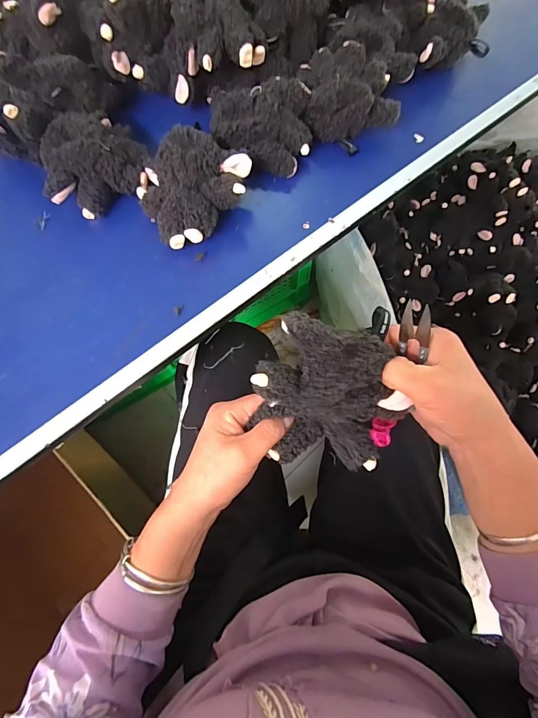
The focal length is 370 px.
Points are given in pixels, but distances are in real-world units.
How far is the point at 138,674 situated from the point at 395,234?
2.912 feet

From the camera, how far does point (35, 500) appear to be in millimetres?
713

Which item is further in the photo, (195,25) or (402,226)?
(402,226)

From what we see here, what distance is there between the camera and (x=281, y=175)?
1.449 ft

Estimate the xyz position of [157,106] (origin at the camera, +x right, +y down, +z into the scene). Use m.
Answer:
(-0.149, -0.338, 0.494)

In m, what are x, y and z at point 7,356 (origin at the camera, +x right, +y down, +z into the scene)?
(-0.271, -0.003, 0.382)

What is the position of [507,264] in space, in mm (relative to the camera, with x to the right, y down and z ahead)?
(562, -222, 870)

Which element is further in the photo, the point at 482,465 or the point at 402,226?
the point at 402,226

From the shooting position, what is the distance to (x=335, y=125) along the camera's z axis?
0.443 m

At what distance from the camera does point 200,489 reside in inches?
11.93

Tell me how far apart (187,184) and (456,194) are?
2.626 ft

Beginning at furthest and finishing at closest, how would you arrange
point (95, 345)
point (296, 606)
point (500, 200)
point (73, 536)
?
point (500, 200)
point (73, 536)
point (95, 345)
point (296, 606)

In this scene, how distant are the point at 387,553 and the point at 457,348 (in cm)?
26.1

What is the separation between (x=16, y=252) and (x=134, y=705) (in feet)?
1.493

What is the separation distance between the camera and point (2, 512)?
2.203 feet

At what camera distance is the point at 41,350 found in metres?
0.384

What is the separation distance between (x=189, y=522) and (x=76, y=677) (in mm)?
136

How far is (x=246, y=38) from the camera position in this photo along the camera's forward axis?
1.348 ft

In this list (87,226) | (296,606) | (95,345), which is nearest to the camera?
(296,606)

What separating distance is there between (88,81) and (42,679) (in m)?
0.591

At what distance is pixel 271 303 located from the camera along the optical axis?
34.84 inches

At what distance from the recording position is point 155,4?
0.427m

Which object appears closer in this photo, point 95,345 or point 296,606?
point 296,606
